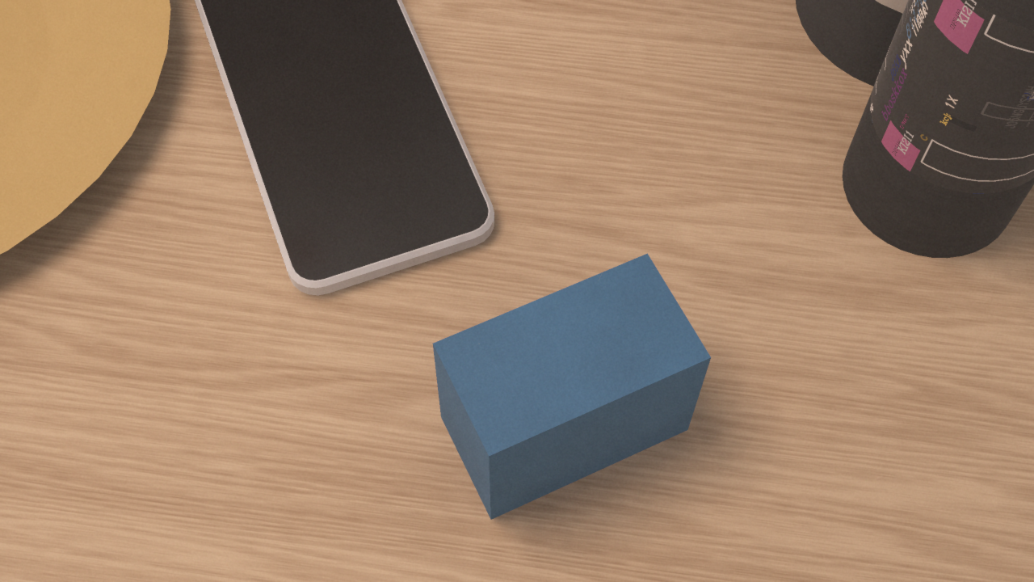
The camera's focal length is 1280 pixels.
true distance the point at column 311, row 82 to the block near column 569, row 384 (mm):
171
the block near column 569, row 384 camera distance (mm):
354
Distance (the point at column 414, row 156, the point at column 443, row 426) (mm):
99
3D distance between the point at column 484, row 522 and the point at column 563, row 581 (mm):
30
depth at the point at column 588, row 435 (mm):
365
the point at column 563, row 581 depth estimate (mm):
380
